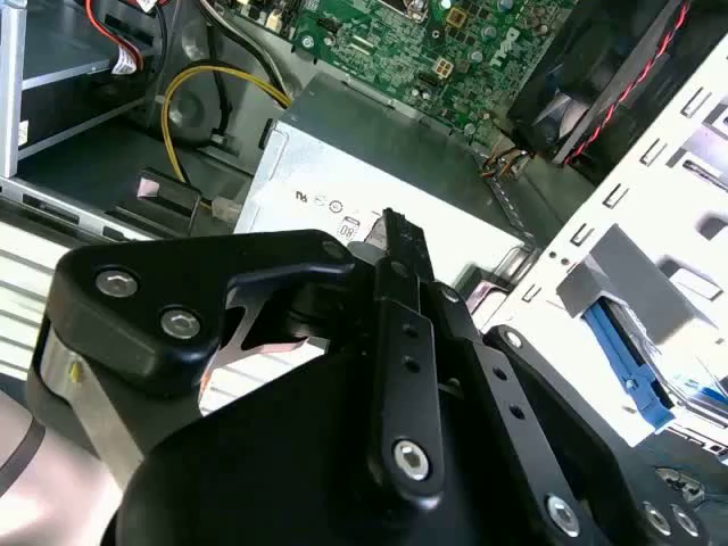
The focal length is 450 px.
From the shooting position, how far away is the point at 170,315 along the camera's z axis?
3.00 inches

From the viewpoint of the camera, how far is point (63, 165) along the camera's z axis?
0.260m

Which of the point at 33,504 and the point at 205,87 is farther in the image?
the point at 33,504

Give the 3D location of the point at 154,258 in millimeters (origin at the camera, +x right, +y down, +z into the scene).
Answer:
(-41, -2, 87)

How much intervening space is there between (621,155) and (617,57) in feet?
0.155

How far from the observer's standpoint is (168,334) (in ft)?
0.238

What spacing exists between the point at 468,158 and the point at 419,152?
6.3 centimetres

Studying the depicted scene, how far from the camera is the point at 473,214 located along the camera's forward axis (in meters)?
0.221

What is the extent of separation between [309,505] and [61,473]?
445 millimetres

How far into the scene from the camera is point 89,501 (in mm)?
390

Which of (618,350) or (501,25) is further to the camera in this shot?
(618,350)

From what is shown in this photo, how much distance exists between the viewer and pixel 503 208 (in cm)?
25.1

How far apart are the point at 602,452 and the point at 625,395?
0.485 meters

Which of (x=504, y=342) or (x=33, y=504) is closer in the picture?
(x=504, y=342)

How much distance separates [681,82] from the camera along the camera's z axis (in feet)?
0.566

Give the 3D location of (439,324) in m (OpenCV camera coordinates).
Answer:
(0.019, 0.014, 0.113)

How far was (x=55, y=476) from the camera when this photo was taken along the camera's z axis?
389 mm

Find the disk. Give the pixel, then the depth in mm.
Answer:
(625,366), 324 mm
